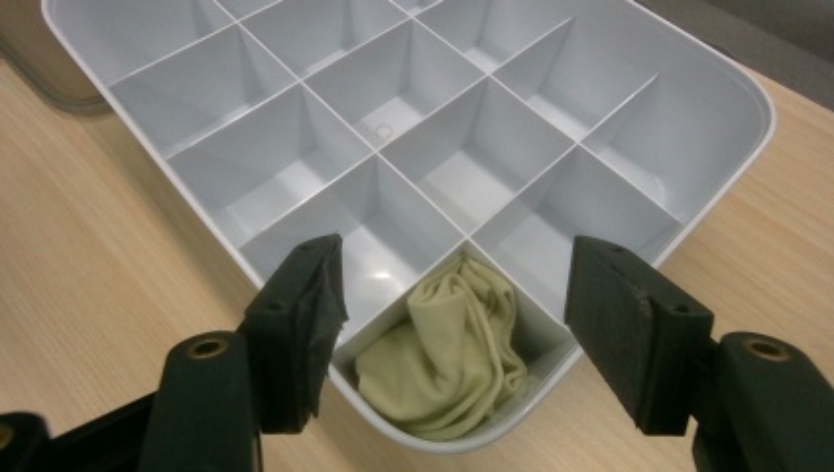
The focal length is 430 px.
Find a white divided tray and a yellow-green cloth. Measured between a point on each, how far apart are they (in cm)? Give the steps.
White divided tray: pixel (484, 128), depth ≈ 26.0 cm
Yellow-green cloth: pixel (441, 368), depth ≈ 16.2 cm
Difference across the image ≈ 12.0 cm
Depth difference = 26.0 − 16.2 = 9.8 cm
Total distance = √(difference across the image² + depth difference²) = √(12.0² + 9.8²) = 15.5 cm
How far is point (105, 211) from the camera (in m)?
0.25
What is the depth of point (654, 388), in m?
0.07
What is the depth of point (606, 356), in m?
0.08
